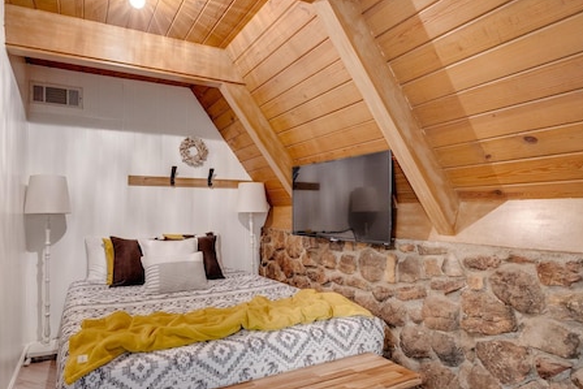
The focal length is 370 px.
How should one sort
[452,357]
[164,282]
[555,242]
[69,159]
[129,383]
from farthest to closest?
[69,159] > [164,282] > [452,357] > [555,242] > [129,383]

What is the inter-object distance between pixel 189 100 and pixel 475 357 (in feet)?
10.8

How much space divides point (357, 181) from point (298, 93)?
78cm

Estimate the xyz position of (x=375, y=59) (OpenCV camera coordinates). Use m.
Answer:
(0.43, -0.71, 2.06)

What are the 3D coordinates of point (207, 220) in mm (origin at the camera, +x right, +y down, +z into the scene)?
(-916, 283, 3914)

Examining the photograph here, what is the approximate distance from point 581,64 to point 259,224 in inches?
127

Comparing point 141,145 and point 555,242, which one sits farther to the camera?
point 141,145

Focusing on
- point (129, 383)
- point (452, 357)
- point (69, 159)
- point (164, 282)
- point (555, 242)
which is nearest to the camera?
point (129, 383)

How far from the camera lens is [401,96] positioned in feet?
7.08

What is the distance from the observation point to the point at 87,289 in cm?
271

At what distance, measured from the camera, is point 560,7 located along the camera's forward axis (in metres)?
1.50

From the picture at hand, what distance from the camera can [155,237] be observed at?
3565 millimetres

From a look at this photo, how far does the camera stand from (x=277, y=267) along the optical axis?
3969mm

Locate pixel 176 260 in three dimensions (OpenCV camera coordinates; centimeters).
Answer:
(-93, 53, 288)

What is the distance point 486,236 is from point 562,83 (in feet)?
2.86

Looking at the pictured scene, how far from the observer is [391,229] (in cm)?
258

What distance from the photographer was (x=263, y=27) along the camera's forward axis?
8.31 ft

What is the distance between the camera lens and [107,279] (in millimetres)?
2959

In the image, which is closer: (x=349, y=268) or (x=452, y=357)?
(x=452, y=357)

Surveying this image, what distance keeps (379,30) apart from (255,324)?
5.35 feet

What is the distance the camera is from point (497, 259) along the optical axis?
213 cm

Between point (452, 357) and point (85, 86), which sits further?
point (85, 86)

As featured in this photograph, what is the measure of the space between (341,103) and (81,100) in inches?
94.4
